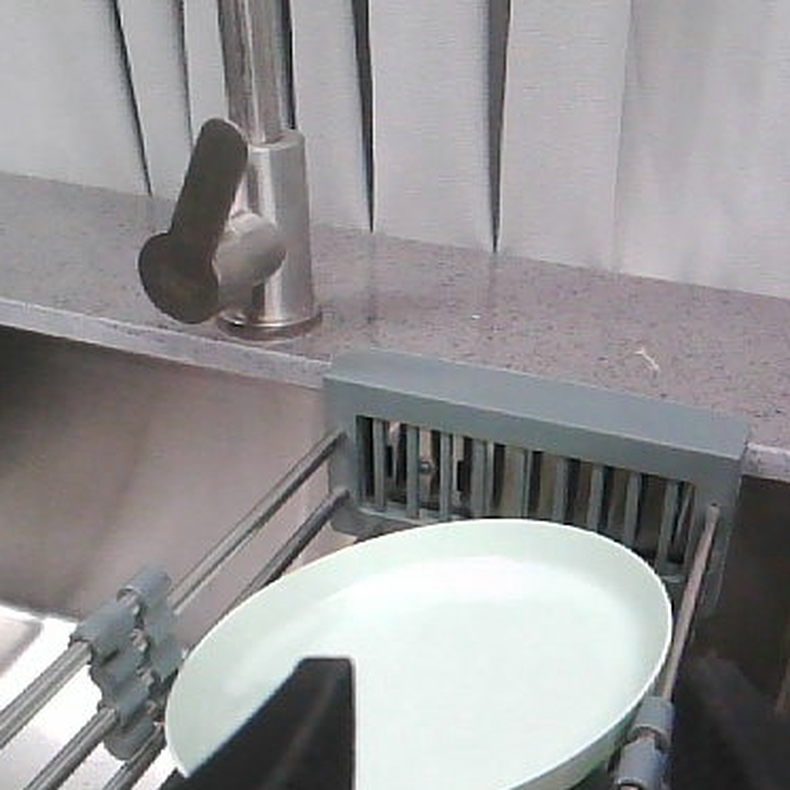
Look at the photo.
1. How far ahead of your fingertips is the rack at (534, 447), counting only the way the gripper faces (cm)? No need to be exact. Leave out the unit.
33
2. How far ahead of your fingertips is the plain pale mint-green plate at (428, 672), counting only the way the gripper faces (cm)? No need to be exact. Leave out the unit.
24
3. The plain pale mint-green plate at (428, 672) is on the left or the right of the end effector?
left
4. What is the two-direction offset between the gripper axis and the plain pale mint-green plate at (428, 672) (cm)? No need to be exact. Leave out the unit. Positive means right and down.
[-3, 15]
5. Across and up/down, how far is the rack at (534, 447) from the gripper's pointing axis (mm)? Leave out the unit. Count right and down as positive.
[12, 88]
